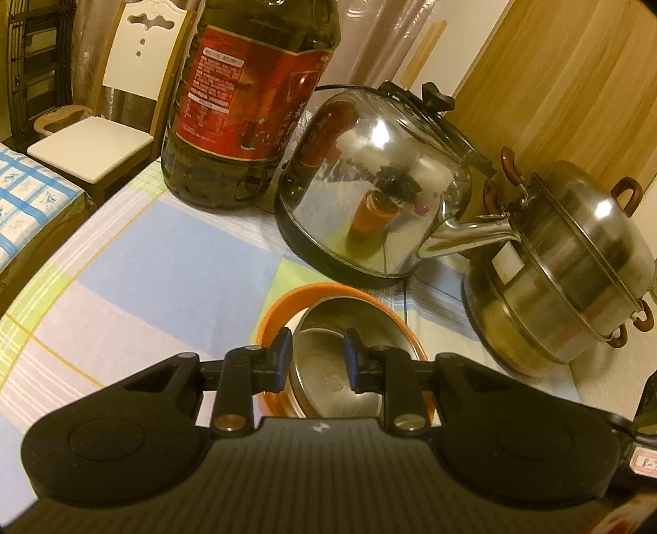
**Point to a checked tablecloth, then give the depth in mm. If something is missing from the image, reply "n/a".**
(156, 263), 276 mm

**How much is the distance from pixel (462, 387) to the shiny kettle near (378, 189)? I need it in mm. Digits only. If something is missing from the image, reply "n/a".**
267

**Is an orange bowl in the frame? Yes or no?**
yes

